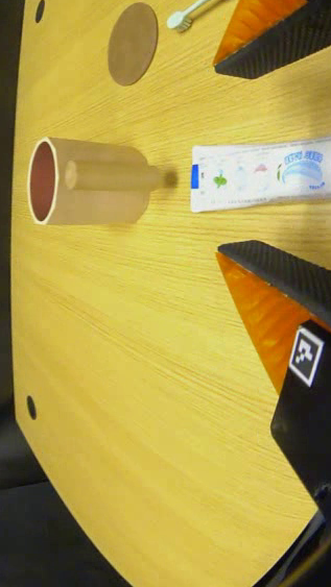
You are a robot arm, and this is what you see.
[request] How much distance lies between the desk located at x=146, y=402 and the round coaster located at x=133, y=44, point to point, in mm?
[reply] ~347 mm
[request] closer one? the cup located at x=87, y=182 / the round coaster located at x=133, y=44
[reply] That's the cup.
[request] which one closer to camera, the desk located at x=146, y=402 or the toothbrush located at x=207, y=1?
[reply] The toothbrush is closer to the camera.
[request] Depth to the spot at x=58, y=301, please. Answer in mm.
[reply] Its depth is about 450 mm.
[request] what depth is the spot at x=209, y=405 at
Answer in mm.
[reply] It's about 255 mm away.
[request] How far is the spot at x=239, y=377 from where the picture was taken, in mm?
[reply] Looks like 231 mm.
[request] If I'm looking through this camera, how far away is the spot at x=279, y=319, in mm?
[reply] The spot at x=279, y=319 sits about 114 mm away.
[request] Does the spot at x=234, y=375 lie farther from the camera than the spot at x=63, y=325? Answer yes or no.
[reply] no
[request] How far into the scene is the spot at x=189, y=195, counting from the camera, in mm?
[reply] It's 242 mm away.
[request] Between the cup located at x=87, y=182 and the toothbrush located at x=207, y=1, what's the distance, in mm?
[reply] ~173 mm
